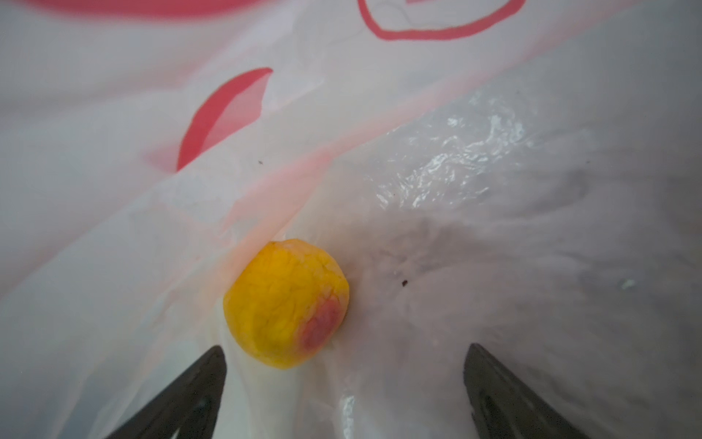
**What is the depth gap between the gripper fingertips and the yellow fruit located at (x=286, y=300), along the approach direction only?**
That'd be 1.9 cm.

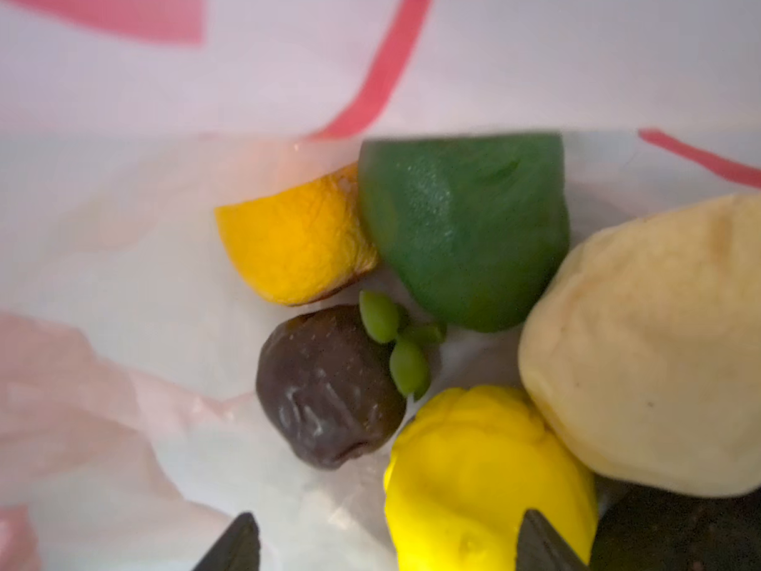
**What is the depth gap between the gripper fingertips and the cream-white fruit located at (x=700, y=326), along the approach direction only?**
That'd be 1.9 cm.

